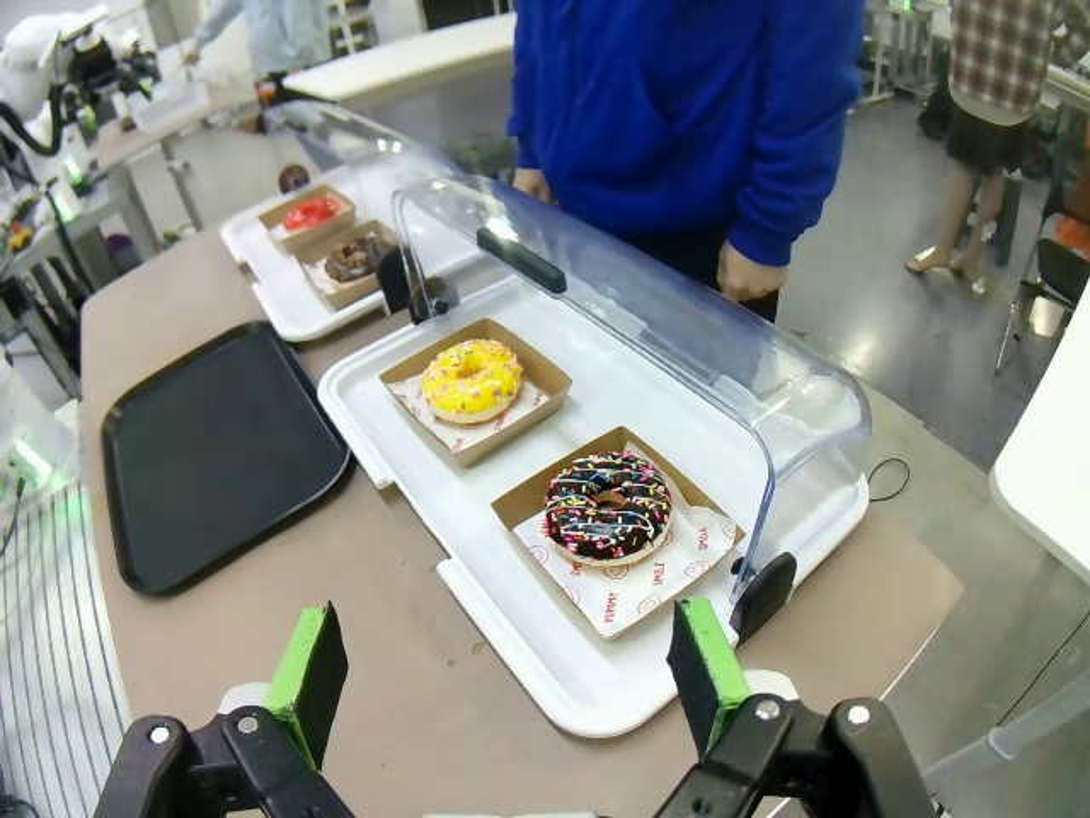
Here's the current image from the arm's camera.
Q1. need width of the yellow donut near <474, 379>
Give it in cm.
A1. 9.0 cm

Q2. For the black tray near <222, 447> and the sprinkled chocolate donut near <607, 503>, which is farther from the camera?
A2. the black tray

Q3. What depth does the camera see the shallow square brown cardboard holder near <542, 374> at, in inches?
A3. 22.2 in

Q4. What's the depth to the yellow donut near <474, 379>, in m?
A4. 0.555 m

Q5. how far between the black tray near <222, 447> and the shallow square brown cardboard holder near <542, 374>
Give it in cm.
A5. 34.2 cm

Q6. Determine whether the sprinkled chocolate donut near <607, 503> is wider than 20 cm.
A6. no

